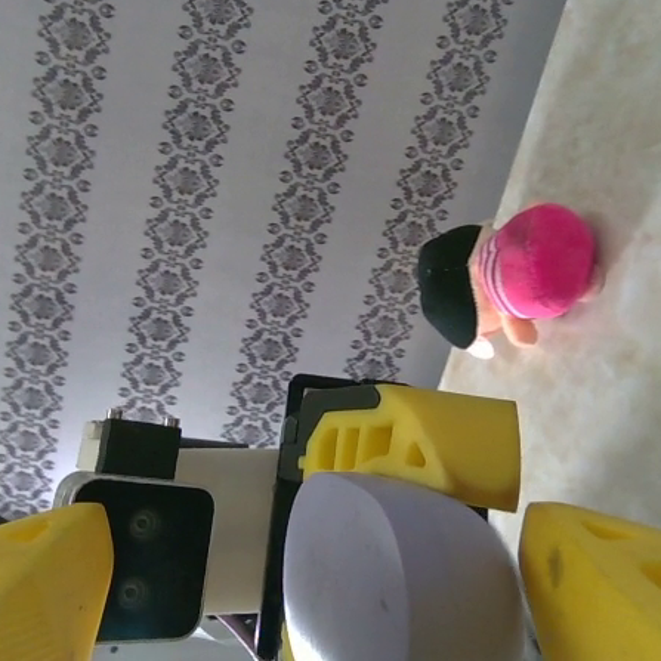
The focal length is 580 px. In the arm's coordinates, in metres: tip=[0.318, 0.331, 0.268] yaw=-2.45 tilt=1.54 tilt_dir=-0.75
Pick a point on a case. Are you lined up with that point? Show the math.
Case: pixel (401, 573)
Spot straight below the gripper: (366, 540)
Error right in the image ≈ 0.005 m
Error up in the image ≈ -0.008 m
Image right, in the arm's axes = (cos(yaw), sin(yaw)) = (cos(-2.45), sin(-2.45)) = (-0.770, -0.638)
Image up, in the arm's axes = (-sin(yaw), cos(yaw)) = (0.638, -0.770)
Move = error right × image right + error up × image up = 0.005 × (-0.770, -0.638) + (-0.008) × (0.638, -0.770) = (-0.009, 0.003) m
Target = tip + move = (0.318, 0.331) + (-0.009, 0.003) = (0.309, 0.334) m
Length of the move = √((-0.009)² + 0.003²) = 0.009 m
Lined up (within 0.02 m)? 0.009 < 0.02, so yes
